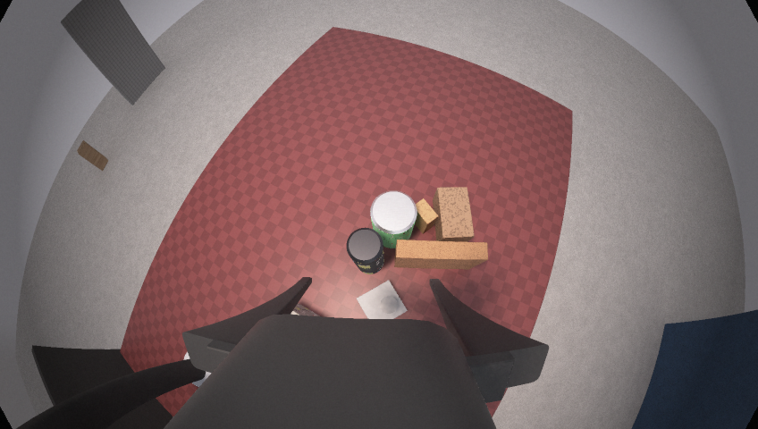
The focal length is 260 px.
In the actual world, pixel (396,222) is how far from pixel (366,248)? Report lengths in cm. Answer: 6.7
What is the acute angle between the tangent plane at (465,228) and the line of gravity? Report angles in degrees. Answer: 90
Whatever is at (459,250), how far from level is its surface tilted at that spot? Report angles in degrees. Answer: 0
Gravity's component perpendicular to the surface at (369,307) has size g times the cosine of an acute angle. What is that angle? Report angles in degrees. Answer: 0
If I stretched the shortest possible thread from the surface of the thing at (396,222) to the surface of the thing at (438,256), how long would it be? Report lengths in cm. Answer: 0.8
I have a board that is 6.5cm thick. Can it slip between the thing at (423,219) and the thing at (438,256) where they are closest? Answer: No.
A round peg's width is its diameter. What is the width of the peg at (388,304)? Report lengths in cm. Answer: 3.0
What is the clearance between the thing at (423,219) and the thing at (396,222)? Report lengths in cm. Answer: 0.6
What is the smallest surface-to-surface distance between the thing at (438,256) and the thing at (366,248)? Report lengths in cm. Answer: 2.0
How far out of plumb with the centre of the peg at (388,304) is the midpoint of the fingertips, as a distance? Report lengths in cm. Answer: 2.0
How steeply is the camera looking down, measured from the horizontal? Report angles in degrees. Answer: 70
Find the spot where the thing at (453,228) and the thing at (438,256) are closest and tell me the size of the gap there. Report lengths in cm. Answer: 1.7
